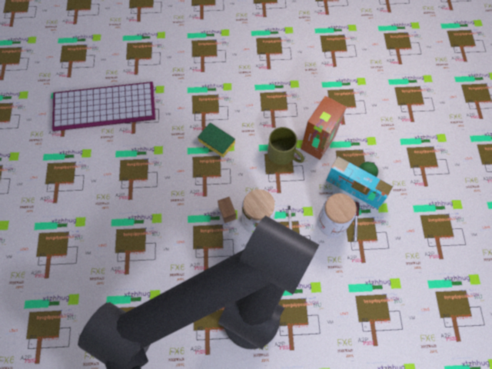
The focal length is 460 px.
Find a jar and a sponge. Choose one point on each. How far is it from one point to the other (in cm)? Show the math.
Jar: pixel (257, 208), depth ≈ 113.2 cm
Sponge: pixel (216, 139), depth ≈ 132.6 cm
Offset in the image plane ≈ 21.8 cm
Depth offset = 132.6 − 113.2 = 19.4 cm
Straight-line distance = √(offset in the image plane² + depth offset²) = √(21.8² + 19.4²) = 29.2 cm
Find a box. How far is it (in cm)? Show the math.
Pixel: (358, 183)
Edges: (331, 167), (386, 198)
Span in the image = √((386 − 331)² + (198 − 167)²) = 63 px
True span ≈ 16.1 cm
Distance from the camera = focal length × true span / span in the image = 460 × 16.1 / 63 = 117.6 cm
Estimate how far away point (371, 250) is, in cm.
123.4
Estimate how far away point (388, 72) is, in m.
1.45
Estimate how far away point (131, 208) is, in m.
1.28
